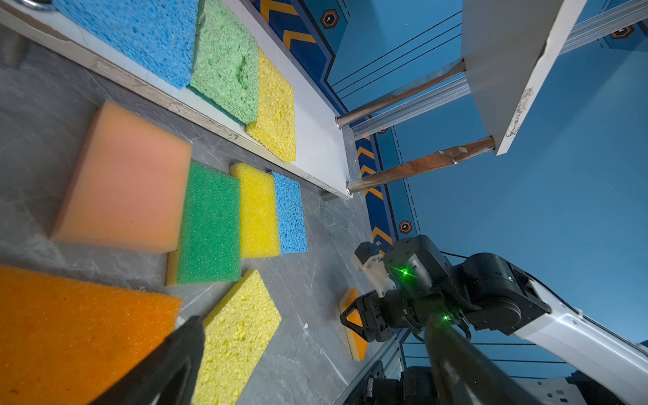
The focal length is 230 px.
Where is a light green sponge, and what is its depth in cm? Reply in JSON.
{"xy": [206, 259], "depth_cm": 22.4}
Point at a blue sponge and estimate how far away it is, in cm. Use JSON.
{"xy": [287, 187], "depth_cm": 38.4}
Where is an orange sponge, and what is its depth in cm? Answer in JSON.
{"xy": [125, 197], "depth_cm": 17.1}
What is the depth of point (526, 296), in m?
0.266
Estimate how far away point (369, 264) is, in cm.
41.5
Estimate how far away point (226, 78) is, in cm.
21.8
